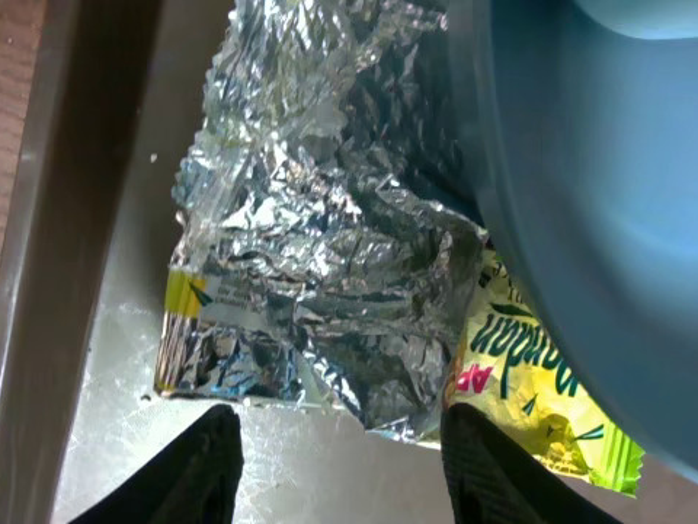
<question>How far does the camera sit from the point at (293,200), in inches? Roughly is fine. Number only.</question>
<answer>3</answer>
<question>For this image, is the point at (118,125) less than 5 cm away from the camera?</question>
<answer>No</answer>
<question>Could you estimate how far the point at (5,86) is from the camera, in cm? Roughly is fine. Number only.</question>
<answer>9</answer>
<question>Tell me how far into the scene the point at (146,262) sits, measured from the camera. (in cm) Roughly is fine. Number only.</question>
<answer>11</answer>
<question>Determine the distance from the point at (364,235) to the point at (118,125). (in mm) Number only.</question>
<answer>57</answer>
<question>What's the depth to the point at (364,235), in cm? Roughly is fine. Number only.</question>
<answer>9</answer>
